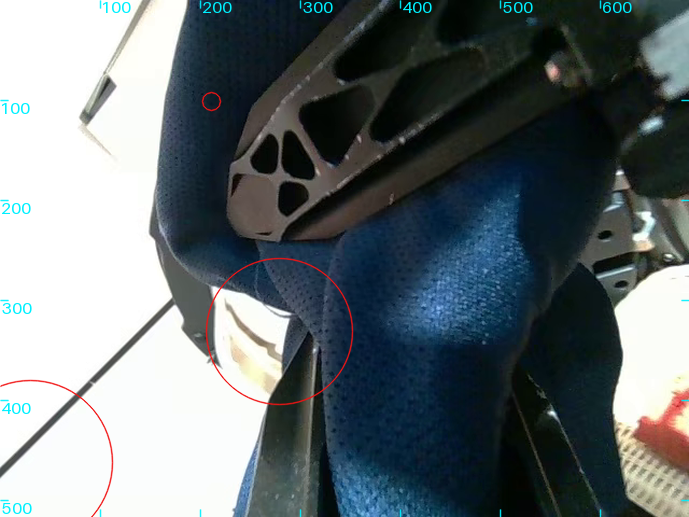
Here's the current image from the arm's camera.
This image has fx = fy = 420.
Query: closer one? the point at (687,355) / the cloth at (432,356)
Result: The closer one is the cloth at (432,356).
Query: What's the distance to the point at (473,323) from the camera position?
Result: It's about 6.4 centimeters away.
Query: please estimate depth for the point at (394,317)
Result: It's roughly 6.7 centimeters from the lens.
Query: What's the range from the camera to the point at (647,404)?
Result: That's 30.1 centimeters.
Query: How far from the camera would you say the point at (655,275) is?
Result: Estimated at 32.0 centimeters.
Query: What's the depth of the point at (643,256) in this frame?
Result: Roughly 31.0 centimeters from the viewpoint.
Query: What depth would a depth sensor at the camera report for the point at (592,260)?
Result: It's about 31.7 centimeters away.
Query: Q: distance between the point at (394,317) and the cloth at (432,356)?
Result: My estimate is 0.8 centimeters.
